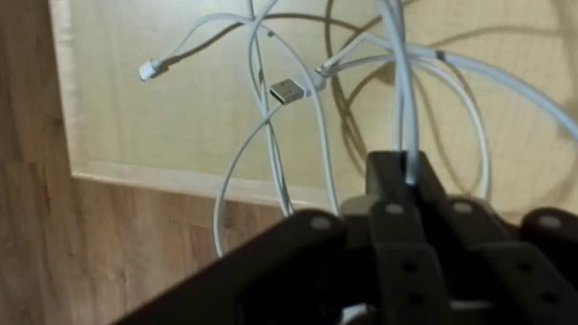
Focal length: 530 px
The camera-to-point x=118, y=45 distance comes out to 36.4 cm.
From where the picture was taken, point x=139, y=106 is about 37.4 cm away.
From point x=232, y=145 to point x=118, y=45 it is 10.4 cm.
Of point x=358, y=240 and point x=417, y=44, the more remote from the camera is point x=417, y=44.
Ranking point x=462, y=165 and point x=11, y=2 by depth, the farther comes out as point x=11, y=2.
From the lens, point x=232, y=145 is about 36.4 cm away.
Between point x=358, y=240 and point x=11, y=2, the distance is 140.3 cm.
